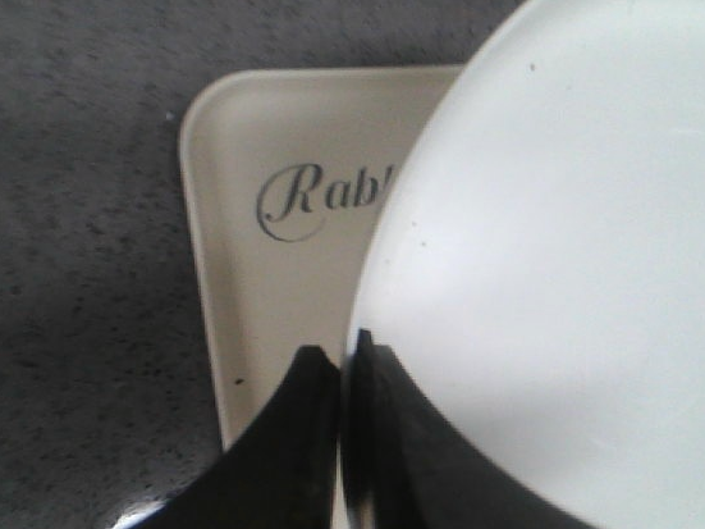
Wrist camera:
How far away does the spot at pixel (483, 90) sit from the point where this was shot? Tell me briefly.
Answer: I'd say 5.1 inches.
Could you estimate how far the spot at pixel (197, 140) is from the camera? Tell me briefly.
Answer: Maybe 9.4 inches.
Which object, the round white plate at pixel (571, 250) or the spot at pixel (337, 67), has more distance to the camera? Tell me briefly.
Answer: The spot at pixel (337, 67) is the farther one.
